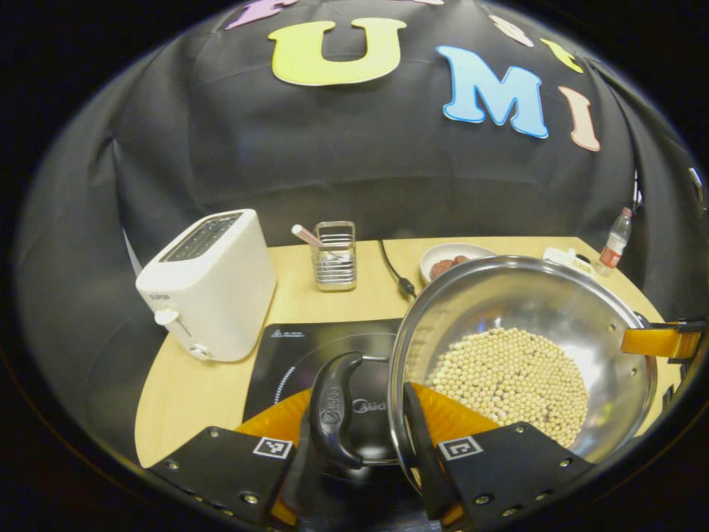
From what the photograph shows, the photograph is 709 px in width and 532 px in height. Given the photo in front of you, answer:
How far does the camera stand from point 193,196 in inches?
19.73

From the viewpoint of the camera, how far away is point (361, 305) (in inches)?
16.26

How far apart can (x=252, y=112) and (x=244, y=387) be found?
618 mm

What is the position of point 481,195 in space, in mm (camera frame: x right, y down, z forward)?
(363, -234, 582)

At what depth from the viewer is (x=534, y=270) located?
19.2 centimetres

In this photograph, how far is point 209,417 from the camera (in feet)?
0.703

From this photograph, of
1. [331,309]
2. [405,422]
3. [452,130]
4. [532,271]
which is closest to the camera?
[405,422]

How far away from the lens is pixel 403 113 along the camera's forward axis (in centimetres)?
44.0

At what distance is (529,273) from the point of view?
195mm

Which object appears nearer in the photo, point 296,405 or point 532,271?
point 296,405

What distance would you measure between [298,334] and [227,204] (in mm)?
457

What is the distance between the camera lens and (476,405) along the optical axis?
0.141 meters

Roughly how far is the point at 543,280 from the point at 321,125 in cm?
53.6

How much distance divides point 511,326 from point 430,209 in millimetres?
478

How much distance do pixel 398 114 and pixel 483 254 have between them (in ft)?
1.415

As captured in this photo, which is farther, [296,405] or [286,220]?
[286,220]

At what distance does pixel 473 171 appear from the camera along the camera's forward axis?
54.3 centimetres

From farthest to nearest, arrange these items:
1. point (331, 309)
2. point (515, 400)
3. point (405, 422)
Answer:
point (331, 309) > point (515, 400) > point (405, 422)

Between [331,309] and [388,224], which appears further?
[388,224]

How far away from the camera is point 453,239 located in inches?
24.36

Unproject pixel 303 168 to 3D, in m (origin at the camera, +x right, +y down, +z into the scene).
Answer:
(-0.125, -0.263, 0.513)

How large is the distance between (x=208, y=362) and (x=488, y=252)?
62.6 cm

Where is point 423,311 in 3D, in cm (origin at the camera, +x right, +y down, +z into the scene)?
(4.9, 3.7, 16.1)
